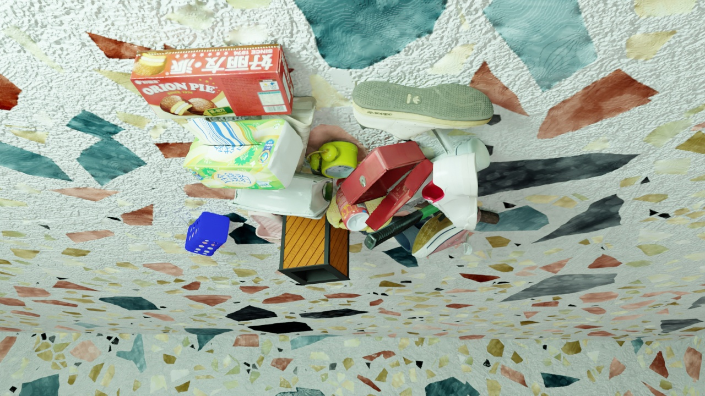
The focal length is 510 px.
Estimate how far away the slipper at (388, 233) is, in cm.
138.8
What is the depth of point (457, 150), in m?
1.049
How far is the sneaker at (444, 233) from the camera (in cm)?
125.5
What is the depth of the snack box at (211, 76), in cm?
82.3
